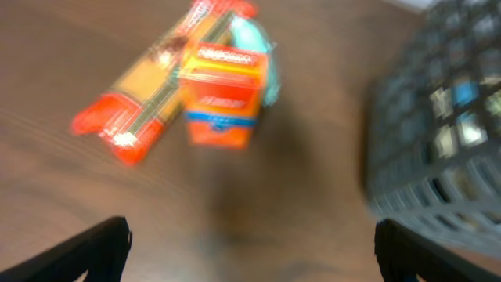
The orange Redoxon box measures 7.1 cm across.
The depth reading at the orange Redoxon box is 21.4 cm.
